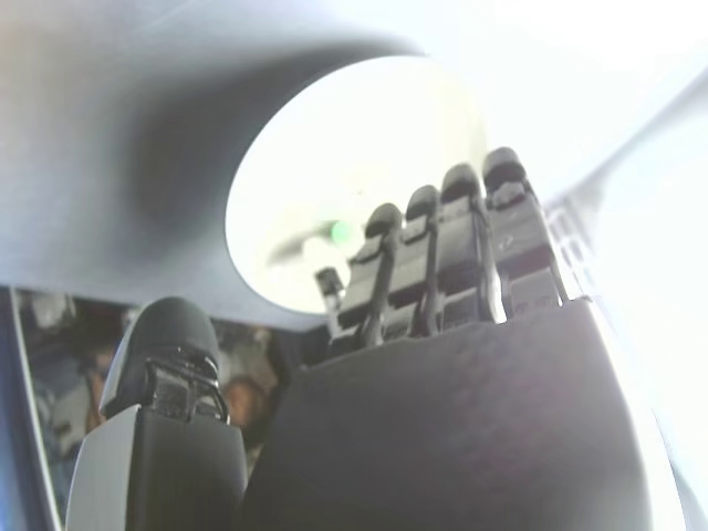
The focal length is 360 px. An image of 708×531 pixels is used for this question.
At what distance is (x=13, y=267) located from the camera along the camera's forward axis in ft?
0.773

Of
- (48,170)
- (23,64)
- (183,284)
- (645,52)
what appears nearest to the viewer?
(23,64)

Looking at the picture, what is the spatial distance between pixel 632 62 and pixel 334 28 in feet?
0.839

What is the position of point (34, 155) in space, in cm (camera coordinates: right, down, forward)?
(-15.7, -5.8, 16.2)

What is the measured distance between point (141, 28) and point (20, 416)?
54.3 cm

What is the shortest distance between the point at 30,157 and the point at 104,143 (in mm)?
32

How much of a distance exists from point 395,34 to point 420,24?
1.3 cm

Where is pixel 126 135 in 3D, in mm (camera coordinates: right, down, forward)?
(-120, -70, 172)

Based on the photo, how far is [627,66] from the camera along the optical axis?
11.21 inches

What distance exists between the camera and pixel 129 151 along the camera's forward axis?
182mm

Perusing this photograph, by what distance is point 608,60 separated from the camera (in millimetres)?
265

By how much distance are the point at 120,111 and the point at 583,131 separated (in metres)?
0.399

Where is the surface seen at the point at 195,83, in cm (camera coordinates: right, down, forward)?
(-8.0, -8.7, 15.9)

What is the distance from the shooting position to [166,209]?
0.793 feet

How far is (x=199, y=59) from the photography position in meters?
0.149

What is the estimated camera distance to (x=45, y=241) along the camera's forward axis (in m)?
0.225

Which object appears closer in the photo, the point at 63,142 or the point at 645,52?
the point at 63,142

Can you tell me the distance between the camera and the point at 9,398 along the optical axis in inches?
17.32

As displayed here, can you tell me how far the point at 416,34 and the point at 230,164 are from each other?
126 mm

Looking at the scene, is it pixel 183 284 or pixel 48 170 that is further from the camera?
pixel 183 284

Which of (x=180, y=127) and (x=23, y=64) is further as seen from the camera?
(x=180, y=127)

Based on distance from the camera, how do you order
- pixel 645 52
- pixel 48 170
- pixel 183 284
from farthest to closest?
pixel 183 284
pixel 645 52
pixel 48 170

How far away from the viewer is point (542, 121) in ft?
1.048
